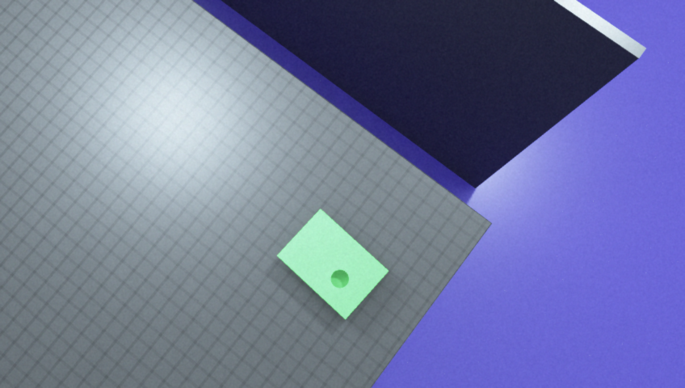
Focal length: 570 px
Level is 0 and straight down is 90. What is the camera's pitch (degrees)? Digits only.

80

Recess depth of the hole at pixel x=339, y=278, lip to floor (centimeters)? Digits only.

1.6

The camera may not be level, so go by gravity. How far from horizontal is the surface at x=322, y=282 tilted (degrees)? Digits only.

0

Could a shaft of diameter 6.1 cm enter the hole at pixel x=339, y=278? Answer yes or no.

no

